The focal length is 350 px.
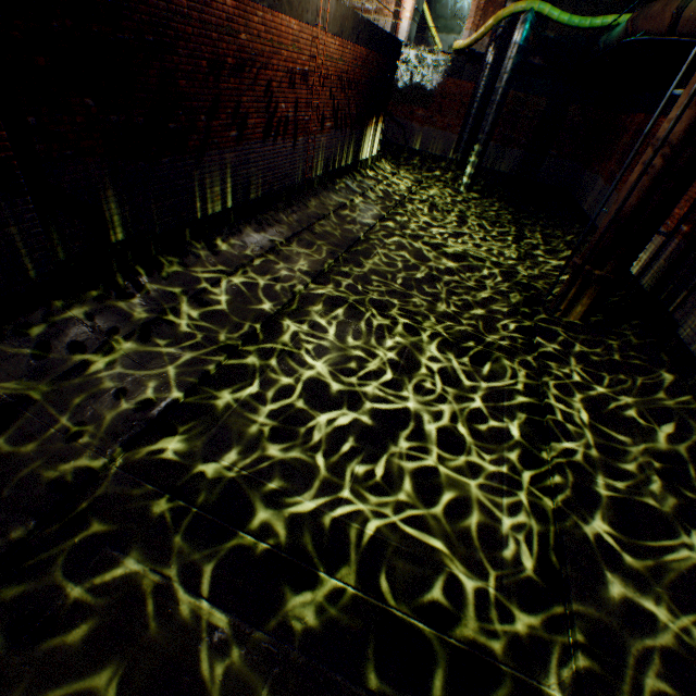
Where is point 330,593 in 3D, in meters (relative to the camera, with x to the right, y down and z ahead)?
(-0.17, 2.32, 3.29)

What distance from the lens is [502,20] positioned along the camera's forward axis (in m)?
16.1

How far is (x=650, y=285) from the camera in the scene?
8.44m

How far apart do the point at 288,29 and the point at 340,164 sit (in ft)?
18.6

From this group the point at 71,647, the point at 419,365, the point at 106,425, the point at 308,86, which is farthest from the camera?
the point at 308,86

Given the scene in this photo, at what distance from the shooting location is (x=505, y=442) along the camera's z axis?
524 centimetres

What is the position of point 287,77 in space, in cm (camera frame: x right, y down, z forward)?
(-144, -644, 829)

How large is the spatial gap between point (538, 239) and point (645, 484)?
1099cm

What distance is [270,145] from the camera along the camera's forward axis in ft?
28.2

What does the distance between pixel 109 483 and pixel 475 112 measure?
2188 cm

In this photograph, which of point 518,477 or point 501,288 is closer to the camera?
point 518,477

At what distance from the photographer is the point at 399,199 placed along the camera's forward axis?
14.4m

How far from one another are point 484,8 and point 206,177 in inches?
819

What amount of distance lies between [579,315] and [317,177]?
872 centimetres

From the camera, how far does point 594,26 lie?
1512 centimetres

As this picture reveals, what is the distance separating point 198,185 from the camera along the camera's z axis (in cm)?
685

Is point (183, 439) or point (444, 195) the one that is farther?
point (444, 195)

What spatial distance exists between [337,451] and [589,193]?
17308 millimetres

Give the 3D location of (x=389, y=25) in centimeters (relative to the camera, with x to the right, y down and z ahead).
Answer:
(239, -1844, 1991)

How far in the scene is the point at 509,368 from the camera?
665 centimetres

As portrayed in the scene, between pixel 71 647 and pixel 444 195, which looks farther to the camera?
pixel 444 195

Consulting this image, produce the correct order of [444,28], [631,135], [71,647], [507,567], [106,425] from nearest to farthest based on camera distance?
1. [71,647]
2. [507,567]
3. [106,425]
4. [631,135]
5. [444,28]

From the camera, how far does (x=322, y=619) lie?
312cm
